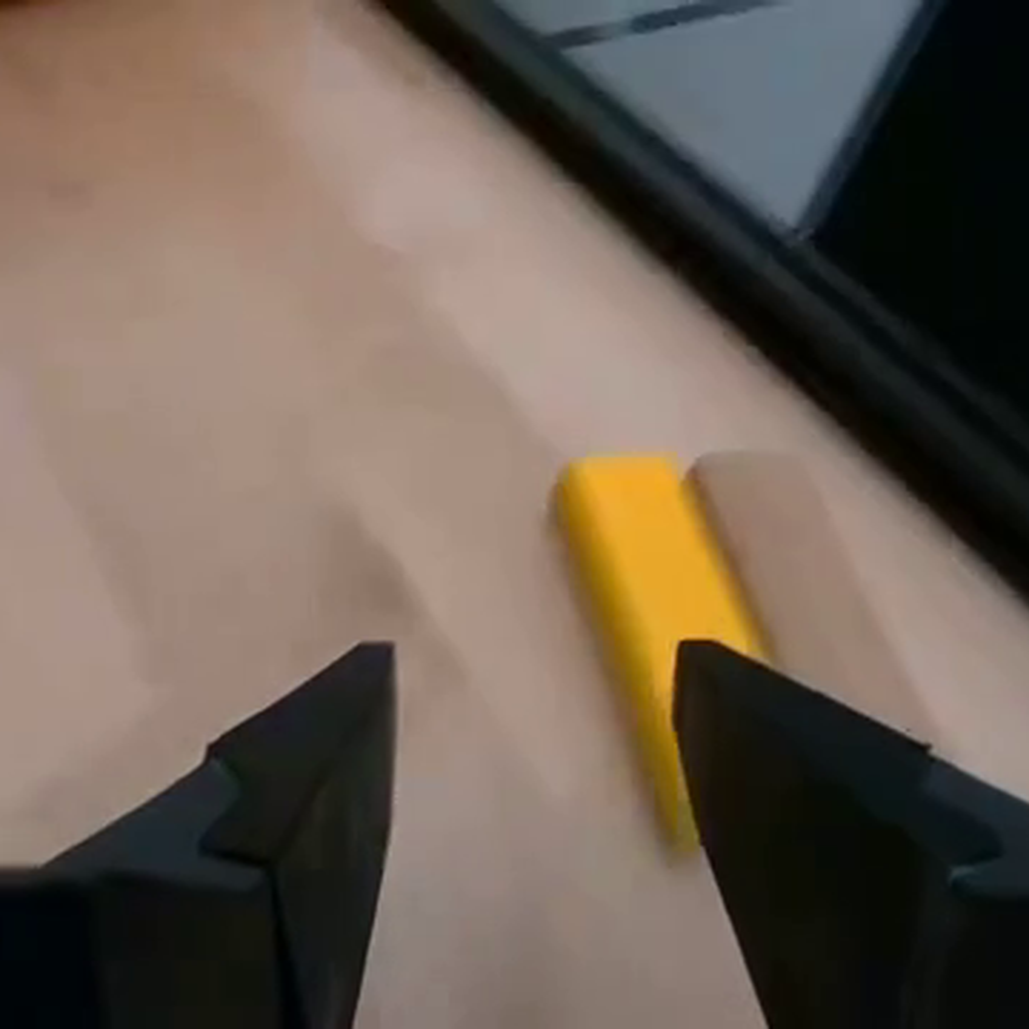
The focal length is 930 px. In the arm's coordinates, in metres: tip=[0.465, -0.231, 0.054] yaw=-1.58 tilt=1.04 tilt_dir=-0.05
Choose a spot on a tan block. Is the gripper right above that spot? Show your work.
Tan block: at (793, 558)
Going straight down, the gripper lands at: (489, 844)
Offset right in the image ≈ 0.059 m
Offset up in the image ≈ 0.053 m
Image right, in the arm's axes = (cos(yaw), sin(yaw)) = (cos(-1.58), sin(-1.58)) = (-0.009, -1.000)
Image up, in the arm's axes = (-sin(yaw), cos(yaw)) = (1.000, -0.009)
Move = offset right × image right + offset up × image up = 0.059 × (-0.009, -1.000) + 0.053 × (1.000, -0.009) = (0.052, -0.059) m
New position = tip + move = (0.465, -0.231) + (0.052, -0.059) = (0.517, -0.290) m
Distance to move = √(0.052² + (-0.059)²) = 0.079 m
Lined up (within 0.02 m)? 0.079 ≥ 0.02, so no
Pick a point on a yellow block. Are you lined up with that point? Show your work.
Yellow block: at (655, 613)
Going straight down, the gripper lands at: (489, 844)
Offset right in the image ≈ 0.030 m
Offset up in the image ≈ 0.038 m
Image right, in the arm's axes = (cos(yaw), sin(yaw)) = (cos(-1.58), sin(-1.58)) = (-0.009, -1.000)
Image up, in the arm's axes = (-sin(yaw), cos(yaw)) = (1.000, -0.009)
Move = offset right × image right + offset up × image up = 0.030 × (-0.009, -1.000) + 0.038 × (1.000, -0.009) = (0.038, -0.030) m
New position = tip + move = (0.465, -0.231) + (0.038, -0.030) = (0.503, -0.261) m
Distance to move = √(0.038² + (-0.030)²) = 0.048 m
Lined up (within 0.02 m)? 0.048 ≥ 0.02, so no
